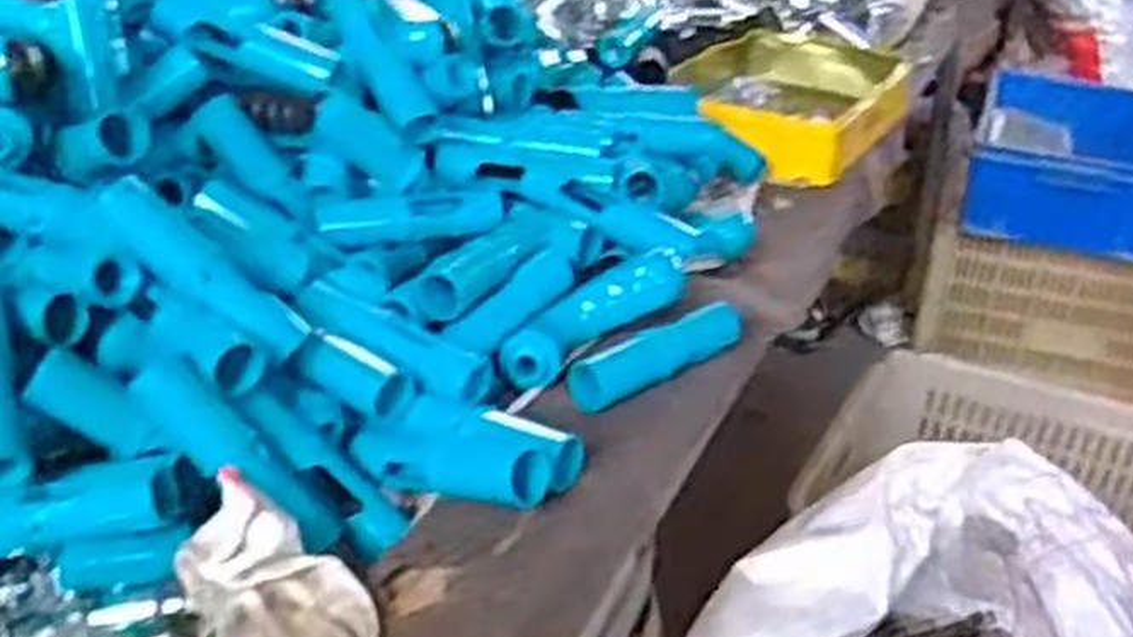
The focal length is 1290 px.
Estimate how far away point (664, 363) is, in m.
0.76
